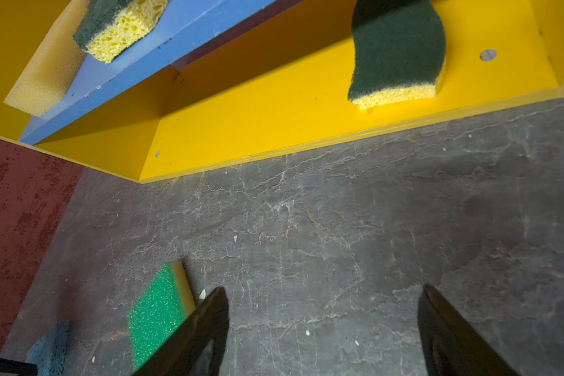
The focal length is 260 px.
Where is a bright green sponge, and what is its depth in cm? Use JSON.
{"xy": [165, 304], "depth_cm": 24.8}
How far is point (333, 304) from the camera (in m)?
0.187
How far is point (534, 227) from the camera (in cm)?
14.5
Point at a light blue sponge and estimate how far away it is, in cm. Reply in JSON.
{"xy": [47, 353], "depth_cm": 34.1}
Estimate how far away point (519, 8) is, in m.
0.182
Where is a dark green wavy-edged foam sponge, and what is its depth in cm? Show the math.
Location: (399, 37)
Edge pixels: (352, 35), (445, 39)
Span in the image = sqrt((445 - 352)^2 + (39 - 35)^2) = 93 px
Real span ≈ 7.5 cm
Distance = focal length * real span / span in the image = 260 * 7.5 / 93 = 21.0 cm
